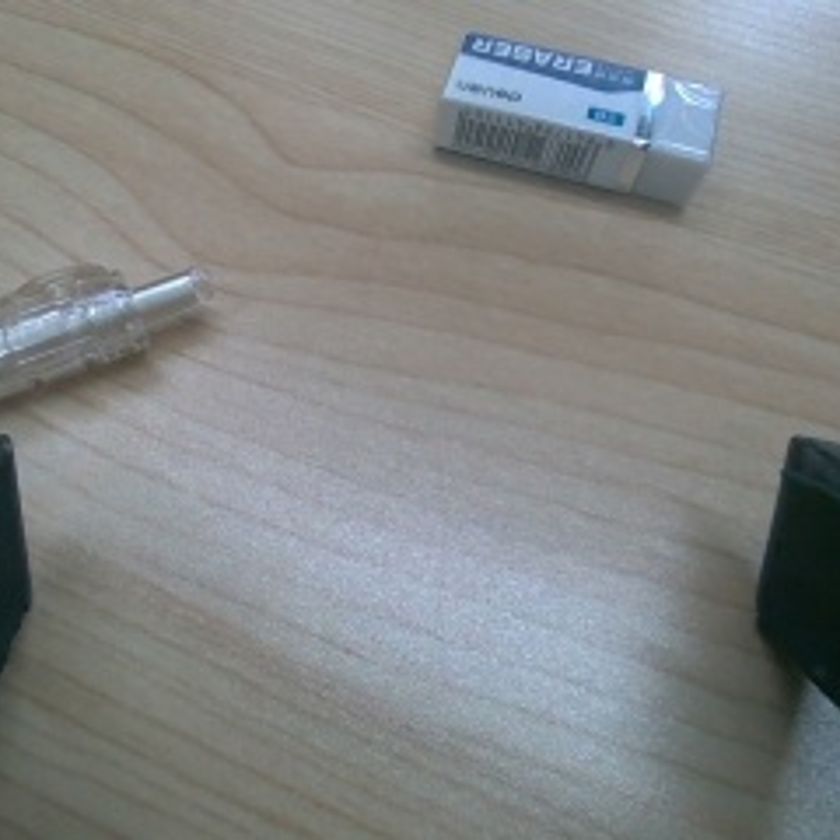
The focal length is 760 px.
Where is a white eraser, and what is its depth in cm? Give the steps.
Pixel: (600, 124)
Opposite edges: (447, 89), (713, 148)
Apparent size = sqrt((713 - 447)**2 + (148 - 89)**2) = 272 px
True size ~ 4.3 cm
Distance = focal length * true size / apparent size = 760 * 4.3 / 272 = 12.0 cm
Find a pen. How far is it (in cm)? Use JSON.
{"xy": [71, 323], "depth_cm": 10.5}
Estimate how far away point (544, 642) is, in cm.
9.6
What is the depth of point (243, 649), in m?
0.095
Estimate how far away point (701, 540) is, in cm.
10.2
